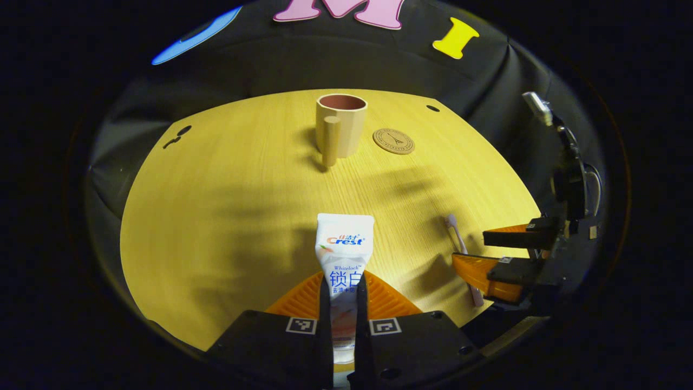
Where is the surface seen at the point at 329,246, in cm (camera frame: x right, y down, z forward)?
(-1.2, 4.0, 12.5)

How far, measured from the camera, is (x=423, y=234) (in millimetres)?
225

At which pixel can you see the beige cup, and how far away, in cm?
(346, 123), 22.1 cm

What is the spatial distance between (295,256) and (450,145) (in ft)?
1.446

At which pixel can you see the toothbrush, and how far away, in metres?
[453, 230], 0.235 metres

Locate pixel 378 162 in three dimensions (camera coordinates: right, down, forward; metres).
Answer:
(0.057, -0.074, 0.292)

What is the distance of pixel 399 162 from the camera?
11.78 inches

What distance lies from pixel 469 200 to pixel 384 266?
22.8 cm

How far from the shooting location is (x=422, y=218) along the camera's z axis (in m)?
0.241

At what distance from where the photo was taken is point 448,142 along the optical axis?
1.226ft

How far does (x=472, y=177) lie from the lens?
0.316 meters

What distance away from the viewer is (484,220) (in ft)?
0.827

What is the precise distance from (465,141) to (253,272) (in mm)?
606

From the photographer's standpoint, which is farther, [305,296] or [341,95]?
[341,95]

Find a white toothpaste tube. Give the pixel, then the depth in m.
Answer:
[345, 244], 0.126 m

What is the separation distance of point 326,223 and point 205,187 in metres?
0.238

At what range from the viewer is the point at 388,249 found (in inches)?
8.23

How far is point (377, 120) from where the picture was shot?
14.66 inches

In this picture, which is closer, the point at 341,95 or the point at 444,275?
the point at 444,275

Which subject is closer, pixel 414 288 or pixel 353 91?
pixel 414 288

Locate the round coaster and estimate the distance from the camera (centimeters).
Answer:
(393, 141), 33.0 centimeters
